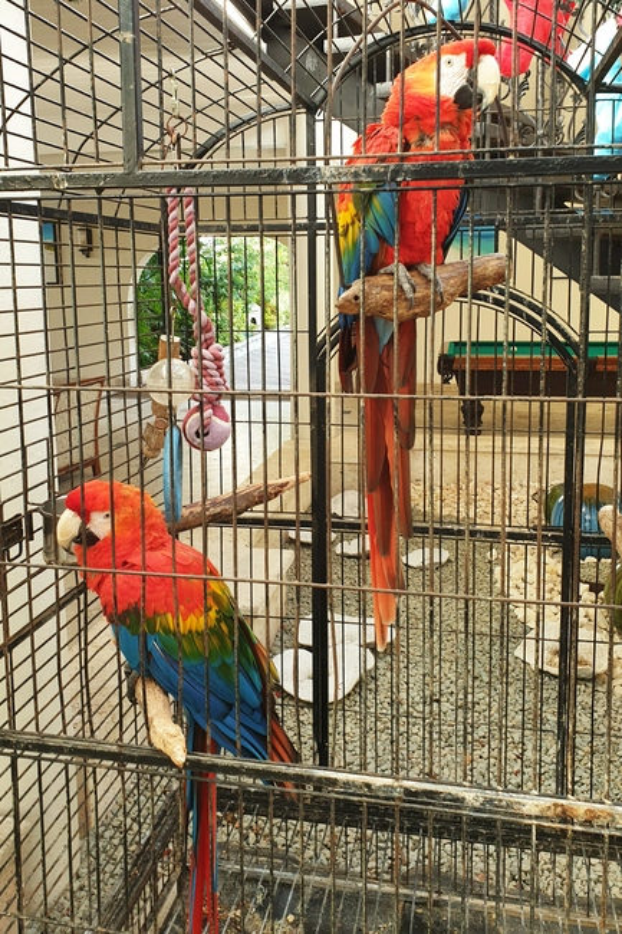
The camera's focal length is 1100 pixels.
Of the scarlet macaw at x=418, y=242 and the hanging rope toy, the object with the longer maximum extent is the scarlet macaw.
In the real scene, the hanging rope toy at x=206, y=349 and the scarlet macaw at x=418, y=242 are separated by 0.3 m, point to point.
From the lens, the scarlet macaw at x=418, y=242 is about 1.6 m away.
